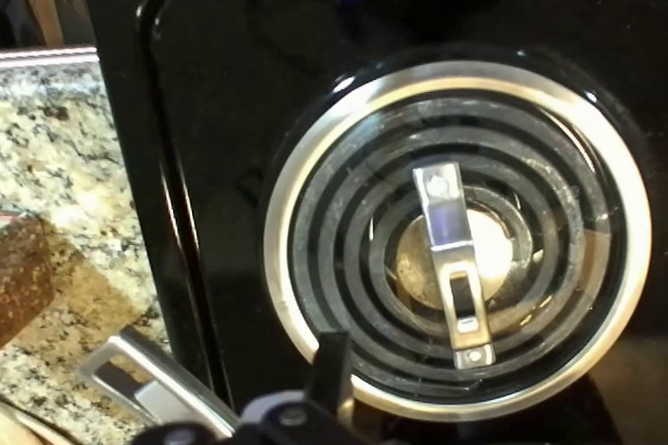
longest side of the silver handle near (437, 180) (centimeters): 10
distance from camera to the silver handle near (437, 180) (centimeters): 27
